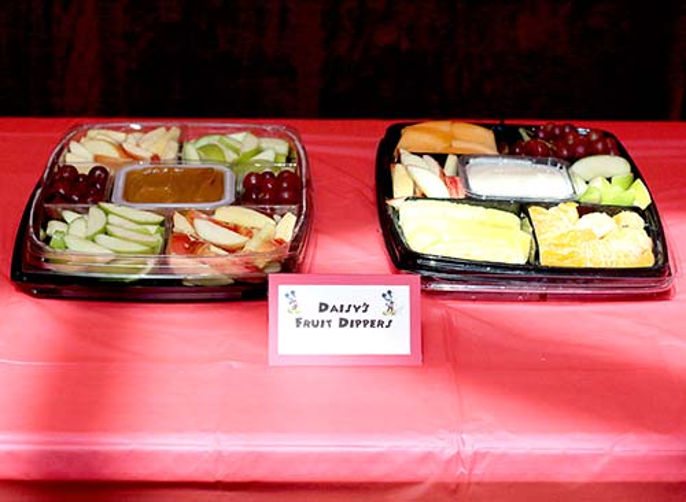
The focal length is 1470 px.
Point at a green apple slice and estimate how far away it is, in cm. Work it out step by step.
Location: (132, 214)
Edge pixels: (99, 205), (162, 221)
Apparent size = sqrt((162 - 99)**2 + (221 - 205)**2) = 65 px
True size ~ 6.7 cm
Distance = focal length * true size / apparent size = 1470 * 6.7 / 65 = 151.5 cm
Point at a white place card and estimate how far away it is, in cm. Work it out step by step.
Location: (345, 320)
Edge pixels: (269, 318), (420, 320)
Apparent size = sqrt((420 - 269)**2 + (320 - 318)**2) = 151 px
True size ~ 14.1 cm
Distance = focal length * true size / apparent size = 1470 * 14.1 / 151 = 137.3 cm
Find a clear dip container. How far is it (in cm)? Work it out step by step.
Location: (516, 178)
Edge pixels: (460, 173), (572, 184)
Apparent size = sqrt((572 - 460)**2 + (184 - 173)**2) = 113 px
True size ~ 12.6 cm
Distance = focal length * true size / apparent size = 1470 * 12.6 / 113 = 163.9 cm
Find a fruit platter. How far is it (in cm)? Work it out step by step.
Location: (165, 211)
Edge pixels: (17, 236), (308, 192)
Apparent size = sqrt((308 - 17)**2 + (236 - 192)**2) = 294 px
True size ~ 30.5 cm
Distance = focal length * true size / apparent size = 1470 * 30.5 / 294 = 152.5 cm
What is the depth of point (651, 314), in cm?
147.7
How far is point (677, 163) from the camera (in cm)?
177.5
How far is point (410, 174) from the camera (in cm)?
161.7
